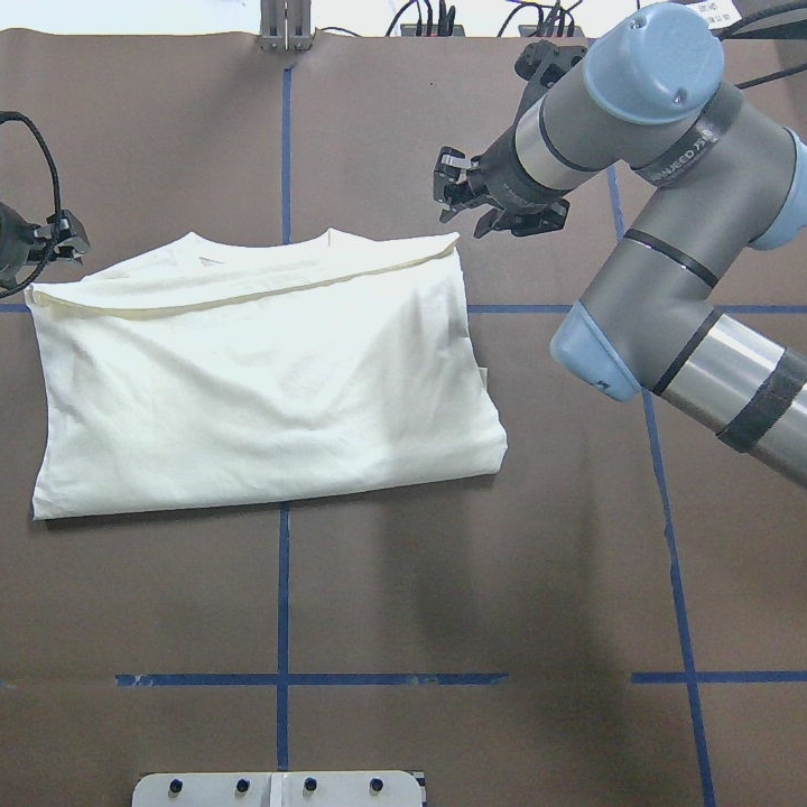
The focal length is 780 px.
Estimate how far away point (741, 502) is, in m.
0.822
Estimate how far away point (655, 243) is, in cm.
55.8
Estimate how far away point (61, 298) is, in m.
0.866
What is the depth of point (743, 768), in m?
0.735
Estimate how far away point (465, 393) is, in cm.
84.4
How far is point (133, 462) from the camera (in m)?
0.803
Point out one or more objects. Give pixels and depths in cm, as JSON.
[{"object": "aluminium frame post", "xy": [285, 25], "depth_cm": 99.1}]
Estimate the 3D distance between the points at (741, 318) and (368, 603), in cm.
53.9
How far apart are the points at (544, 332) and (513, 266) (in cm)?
9.1
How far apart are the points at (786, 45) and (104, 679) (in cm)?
115.0
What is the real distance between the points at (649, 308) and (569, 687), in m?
0.396
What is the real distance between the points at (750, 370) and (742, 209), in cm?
11.1
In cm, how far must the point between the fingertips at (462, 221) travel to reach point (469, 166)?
11.4
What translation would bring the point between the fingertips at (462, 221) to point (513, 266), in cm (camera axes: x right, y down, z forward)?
8.2, 2.9, 10.3
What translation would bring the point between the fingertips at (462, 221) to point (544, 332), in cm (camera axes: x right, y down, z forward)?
10.7, 11.0, 7.0
